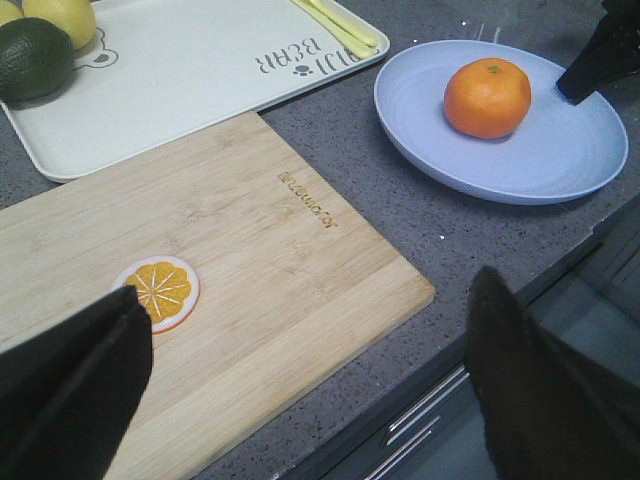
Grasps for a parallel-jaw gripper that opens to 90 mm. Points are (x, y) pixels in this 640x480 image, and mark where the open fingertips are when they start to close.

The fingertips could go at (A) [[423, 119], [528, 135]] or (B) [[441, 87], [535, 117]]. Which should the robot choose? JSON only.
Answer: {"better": "B", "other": "slips"}

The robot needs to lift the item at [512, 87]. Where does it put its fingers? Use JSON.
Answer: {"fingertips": [[437, 99], [534, 104]]}

